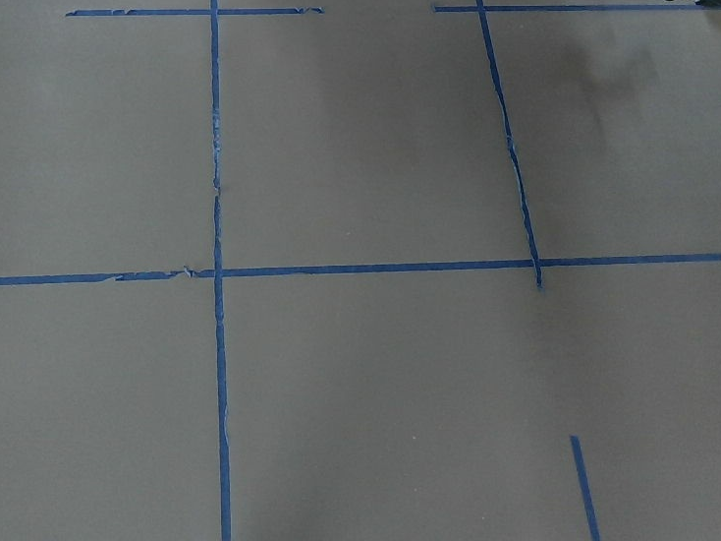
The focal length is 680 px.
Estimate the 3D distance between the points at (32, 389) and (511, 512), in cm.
54.9
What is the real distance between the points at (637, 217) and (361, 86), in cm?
40.3
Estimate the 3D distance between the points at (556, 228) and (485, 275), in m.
0.122
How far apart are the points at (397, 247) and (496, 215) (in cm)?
14.3
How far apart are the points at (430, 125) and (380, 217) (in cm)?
15.7
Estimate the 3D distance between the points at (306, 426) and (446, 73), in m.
0.527
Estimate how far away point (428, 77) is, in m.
0.969
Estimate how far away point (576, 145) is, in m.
0.930
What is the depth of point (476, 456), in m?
0.761
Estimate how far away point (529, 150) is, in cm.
92.7
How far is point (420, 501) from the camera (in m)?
0.744
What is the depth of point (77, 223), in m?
0.851
